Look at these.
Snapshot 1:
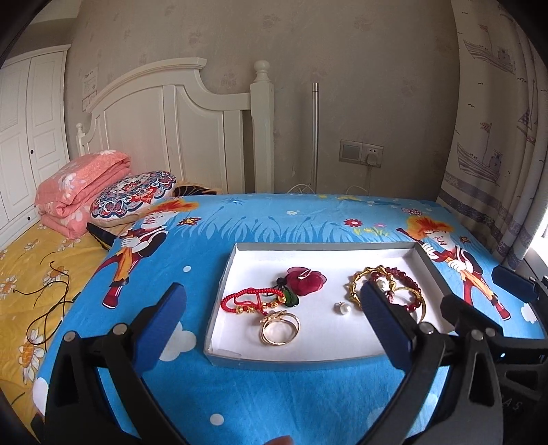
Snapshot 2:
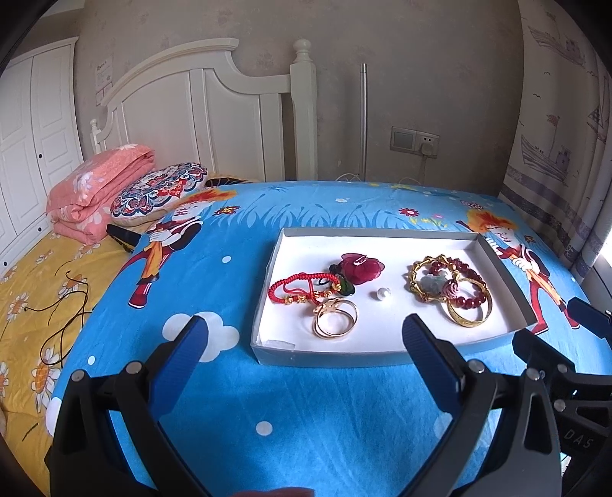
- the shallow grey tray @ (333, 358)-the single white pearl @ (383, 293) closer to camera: the shallow grey tray
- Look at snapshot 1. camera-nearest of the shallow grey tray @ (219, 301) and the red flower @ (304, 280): the shallow grey tray
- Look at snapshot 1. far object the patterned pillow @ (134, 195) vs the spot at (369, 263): the patterned pillow @ (134, 195)
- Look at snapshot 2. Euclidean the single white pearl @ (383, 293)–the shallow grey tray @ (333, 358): 10.1 centimeters
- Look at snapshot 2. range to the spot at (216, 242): 33.4 centimeters
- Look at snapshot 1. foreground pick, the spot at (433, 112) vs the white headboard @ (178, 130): the spot at (433, 112)
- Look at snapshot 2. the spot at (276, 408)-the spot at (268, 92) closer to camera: the spot at (276, 408)
